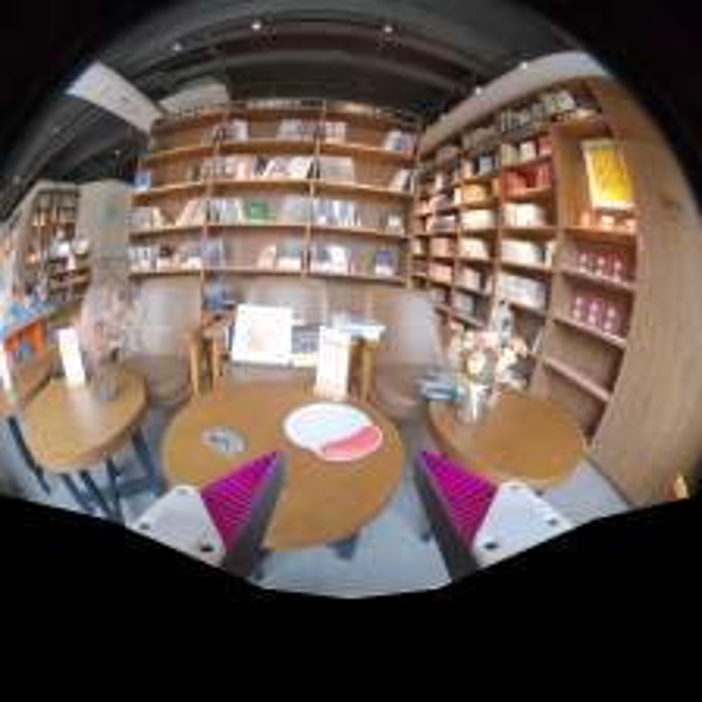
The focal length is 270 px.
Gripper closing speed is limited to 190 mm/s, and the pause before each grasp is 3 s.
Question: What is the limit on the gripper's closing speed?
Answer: 190 mm/s

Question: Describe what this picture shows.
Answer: A gripper with two magenta-lined fingers faces round wooden tables and chairs in a room lined with bookshelves.

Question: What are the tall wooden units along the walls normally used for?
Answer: They are used for storing and displaying books.

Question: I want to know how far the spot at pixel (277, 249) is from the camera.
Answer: 2.33m

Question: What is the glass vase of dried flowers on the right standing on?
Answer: A round wooden table

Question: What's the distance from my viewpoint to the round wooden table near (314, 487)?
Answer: 0.50m

